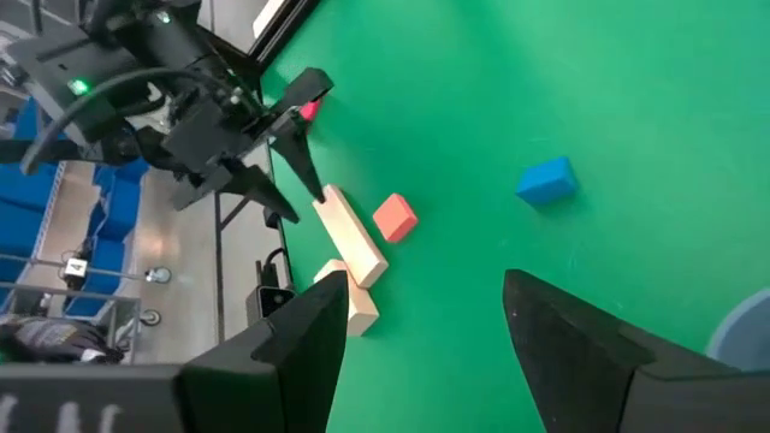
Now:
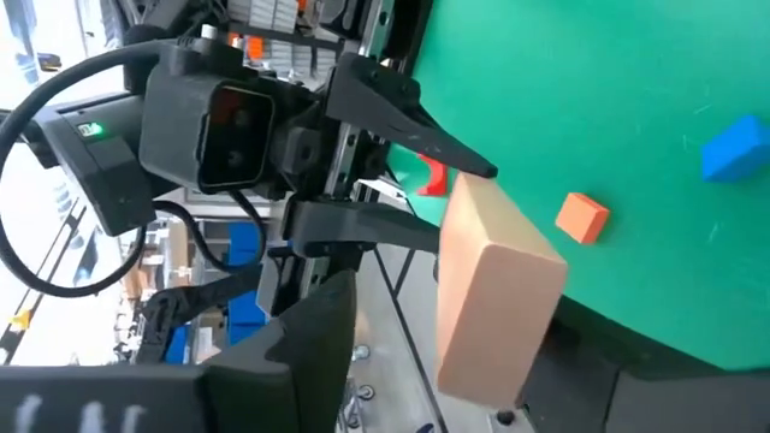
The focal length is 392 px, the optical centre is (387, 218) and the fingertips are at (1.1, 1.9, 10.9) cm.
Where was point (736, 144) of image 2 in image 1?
[544, 179]
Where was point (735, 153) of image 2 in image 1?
[541, 185]
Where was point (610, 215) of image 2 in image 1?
[417, 223]
